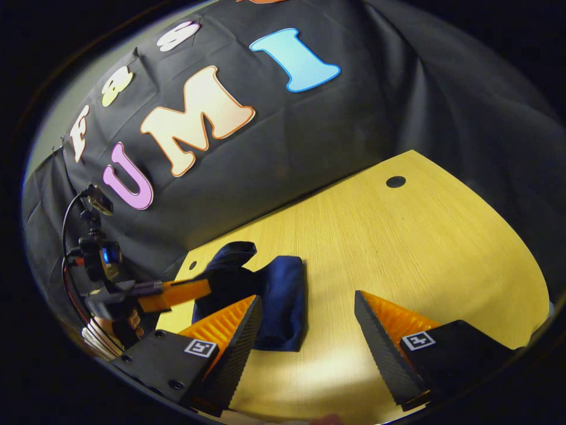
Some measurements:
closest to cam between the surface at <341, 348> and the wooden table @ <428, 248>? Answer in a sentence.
Depth-wise, of the surface at <341, 348> and the wooden table @ <428, 248>, the nearer is the surface at <341, 348>.

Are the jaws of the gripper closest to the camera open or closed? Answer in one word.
Open

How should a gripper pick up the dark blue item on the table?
Pinch an edge and lift gently.

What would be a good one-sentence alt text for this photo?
Two robot grippers work over a wooden table with dark blue fabric on it, in front of a black cloth with colorful letters.

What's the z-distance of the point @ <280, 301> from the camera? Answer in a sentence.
As far as I can tell, the point @ <280, 301> is 31.3 cm from the camera.

